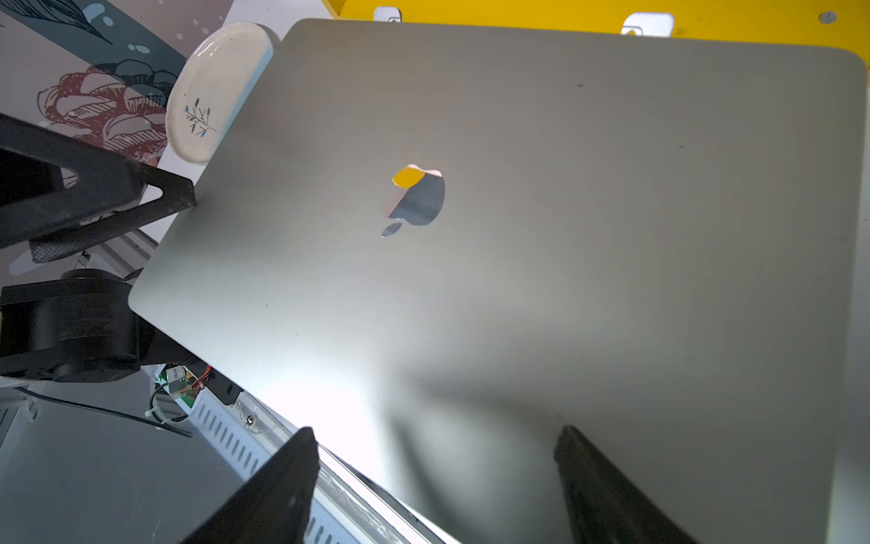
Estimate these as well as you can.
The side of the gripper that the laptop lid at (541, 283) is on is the right.
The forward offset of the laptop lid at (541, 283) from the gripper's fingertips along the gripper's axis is 4.2 centimeters.
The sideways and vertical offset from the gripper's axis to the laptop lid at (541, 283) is 4.0 centimeters right and 3.0 centimeters up.
